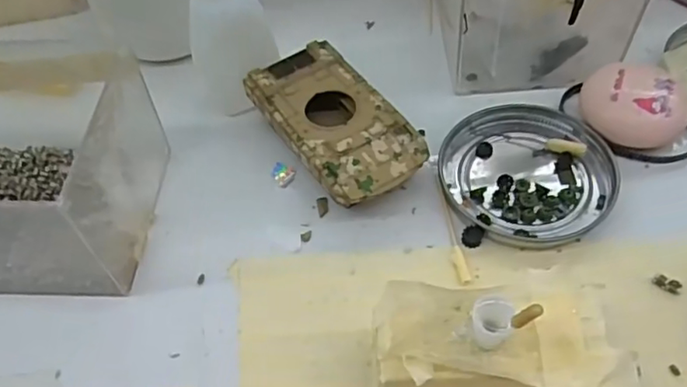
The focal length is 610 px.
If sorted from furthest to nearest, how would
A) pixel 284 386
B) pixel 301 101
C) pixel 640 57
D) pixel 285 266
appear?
pixel 640 57, pixel 301 101, pixel 285 266, pixel 284 386

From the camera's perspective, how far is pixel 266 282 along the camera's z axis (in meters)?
0.27

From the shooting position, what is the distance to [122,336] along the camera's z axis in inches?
10.16

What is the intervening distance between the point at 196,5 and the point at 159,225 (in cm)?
10.5

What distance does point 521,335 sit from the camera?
0.698ft

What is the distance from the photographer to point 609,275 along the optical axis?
25.9cm

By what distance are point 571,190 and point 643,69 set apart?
0.235 feet

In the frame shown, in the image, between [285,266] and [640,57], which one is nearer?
[285,266]

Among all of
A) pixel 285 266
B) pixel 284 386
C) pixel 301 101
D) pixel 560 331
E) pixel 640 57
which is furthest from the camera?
pixel 640 57

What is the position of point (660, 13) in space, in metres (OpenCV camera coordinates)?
(0.179, -0.102, 0.348)

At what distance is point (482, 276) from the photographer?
263mm

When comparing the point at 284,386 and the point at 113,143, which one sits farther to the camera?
the point at 113,143

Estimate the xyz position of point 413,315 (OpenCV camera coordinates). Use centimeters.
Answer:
(2.5, 4.3, 21.8)

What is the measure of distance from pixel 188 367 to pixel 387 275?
0.09 meters

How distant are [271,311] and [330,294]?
26 mm

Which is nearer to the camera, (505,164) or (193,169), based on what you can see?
(193,169)

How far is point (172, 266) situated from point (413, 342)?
120 millimetres

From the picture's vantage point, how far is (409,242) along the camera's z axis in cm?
27.6

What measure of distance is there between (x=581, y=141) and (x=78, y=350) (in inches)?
9.78

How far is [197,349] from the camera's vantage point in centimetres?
25.2

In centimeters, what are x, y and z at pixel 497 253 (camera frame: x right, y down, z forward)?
(6.7, 2.6, 26.9)

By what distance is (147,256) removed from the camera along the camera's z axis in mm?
278

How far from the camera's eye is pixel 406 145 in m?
0.28
